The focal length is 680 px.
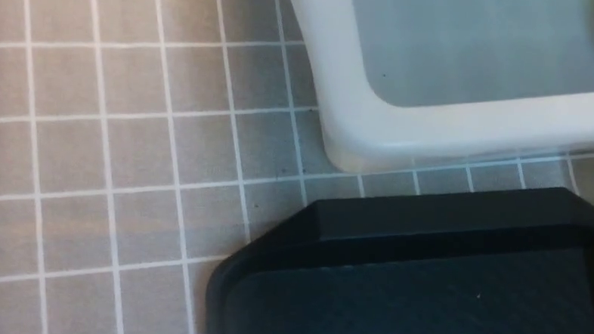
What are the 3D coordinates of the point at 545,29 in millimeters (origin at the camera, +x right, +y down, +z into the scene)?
(185, -103, 508)

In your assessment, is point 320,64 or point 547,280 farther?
point 547,280

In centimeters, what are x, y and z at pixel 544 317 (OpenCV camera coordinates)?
(16.7, 10.2, 44.7)

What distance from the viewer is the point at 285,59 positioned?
0.482 metres

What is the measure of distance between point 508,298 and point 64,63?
1.075 ft

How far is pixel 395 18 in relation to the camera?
1.618ft

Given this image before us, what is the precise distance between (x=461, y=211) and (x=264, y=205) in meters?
0.128

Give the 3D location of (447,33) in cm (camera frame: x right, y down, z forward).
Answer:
(10.8, -9.6, 49.5)

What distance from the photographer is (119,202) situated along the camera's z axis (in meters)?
0.436

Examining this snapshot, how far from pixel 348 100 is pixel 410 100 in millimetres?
166

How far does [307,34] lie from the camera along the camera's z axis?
1.084 ft

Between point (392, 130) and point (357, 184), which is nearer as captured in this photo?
point (392, 130)

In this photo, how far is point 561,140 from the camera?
32.8cm

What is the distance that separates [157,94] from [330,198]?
0.431 feet

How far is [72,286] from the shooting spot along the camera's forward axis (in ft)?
1.366

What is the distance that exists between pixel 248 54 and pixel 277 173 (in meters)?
0.086

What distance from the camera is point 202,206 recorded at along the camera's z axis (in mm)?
443

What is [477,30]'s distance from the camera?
1.640ft

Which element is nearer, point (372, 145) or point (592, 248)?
point (372, 145)

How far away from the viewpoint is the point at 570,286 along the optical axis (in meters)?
0.456

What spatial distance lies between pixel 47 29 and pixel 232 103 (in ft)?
0.408
